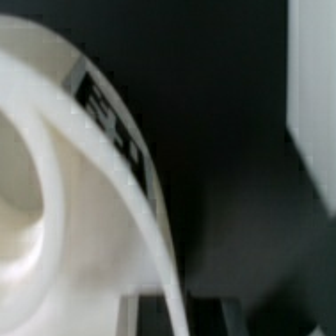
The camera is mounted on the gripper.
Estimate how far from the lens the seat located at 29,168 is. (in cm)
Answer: Somewhere near 7.7 centimeters.
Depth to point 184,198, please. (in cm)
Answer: Around 9.1 centimeters.
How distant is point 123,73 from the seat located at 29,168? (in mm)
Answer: Roughly 30 millimeters in a straight line.
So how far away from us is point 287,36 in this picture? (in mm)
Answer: The camera is 85 millimeters from point 287,36.
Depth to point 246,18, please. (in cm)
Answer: Depth: 8.2 centimeters.
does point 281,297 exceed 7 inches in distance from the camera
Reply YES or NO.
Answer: NO.
